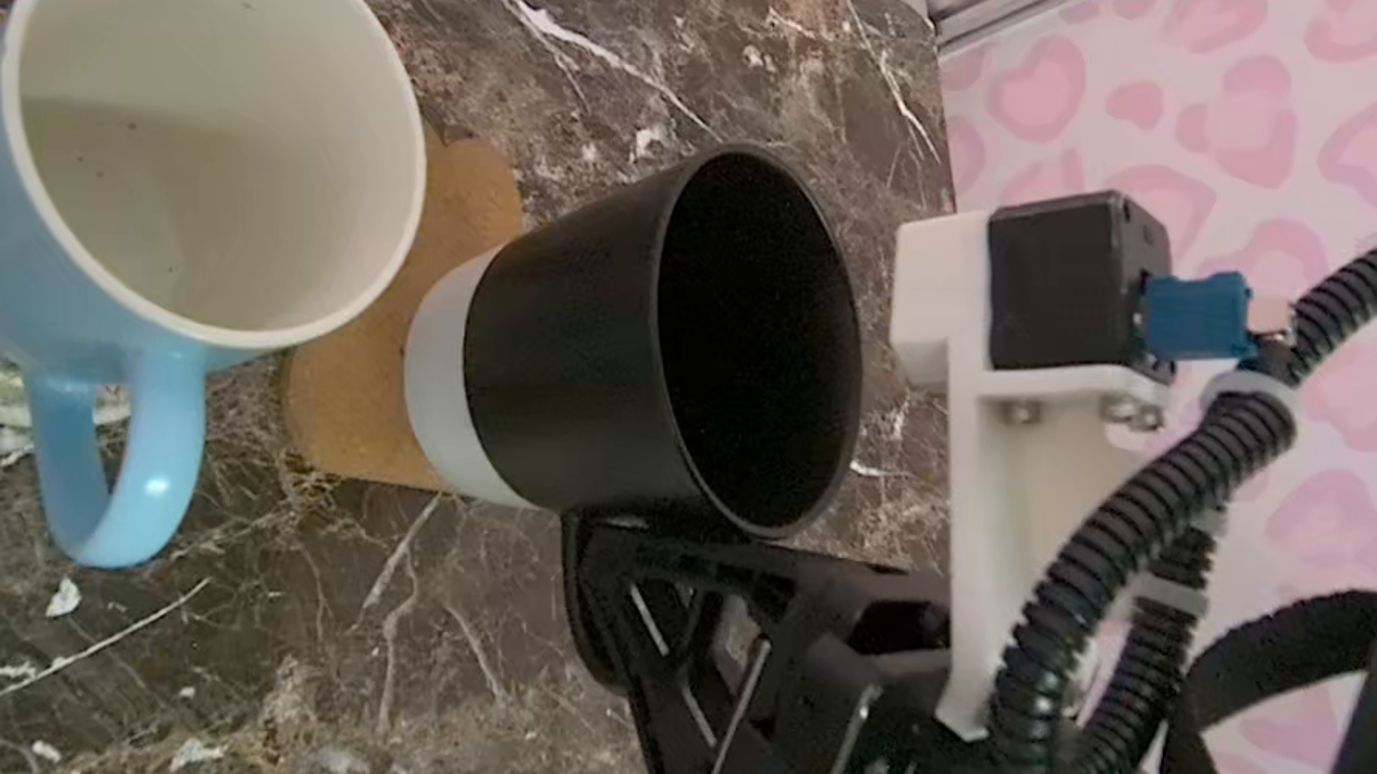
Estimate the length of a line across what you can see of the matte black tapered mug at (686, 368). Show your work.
Physical span: about 12.3 cm
Edges: (444, 479), (852, 293)
Apparent span = sqrt((852 - 444)^2 + (479 - 293)^2) = 448 px
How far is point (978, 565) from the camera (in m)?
0.19
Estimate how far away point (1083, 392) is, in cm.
18.6
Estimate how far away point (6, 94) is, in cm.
17.1
